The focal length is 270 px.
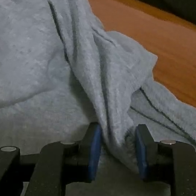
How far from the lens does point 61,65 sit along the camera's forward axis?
0.184 meters

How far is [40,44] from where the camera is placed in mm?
173

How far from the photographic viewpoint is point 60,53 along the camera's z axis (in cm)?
18.5

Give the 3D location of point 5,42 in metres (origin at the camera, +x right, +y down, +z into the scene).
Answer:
(-0.061, -0.035, 0.169)

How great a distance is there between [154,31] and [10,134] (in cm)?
19.4

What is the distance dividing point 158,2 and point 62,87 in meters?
0.209

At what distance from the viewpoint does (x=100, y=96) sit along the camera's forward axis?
167 millimetres

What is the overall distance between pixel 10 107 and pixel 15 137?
0.068ft

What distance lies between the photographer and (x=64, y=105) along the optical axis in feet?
0.569

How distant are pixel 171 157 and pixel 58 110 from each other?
9.0 centimetres

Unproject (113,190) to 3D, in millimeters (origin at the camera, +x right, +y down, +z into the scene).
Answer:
(8, 49, 138)

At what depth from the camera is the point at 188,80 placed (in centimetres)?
23.2

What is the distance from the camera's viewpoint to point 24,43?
0.561 ft

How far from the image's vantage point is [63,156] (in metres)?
0.096

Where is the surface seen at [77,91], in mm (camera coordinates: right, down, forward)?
(-14, -4, 183)

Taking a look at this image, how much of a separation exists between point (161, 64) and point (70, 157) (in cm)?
16.3

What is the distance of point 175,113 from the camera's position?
0.589ft
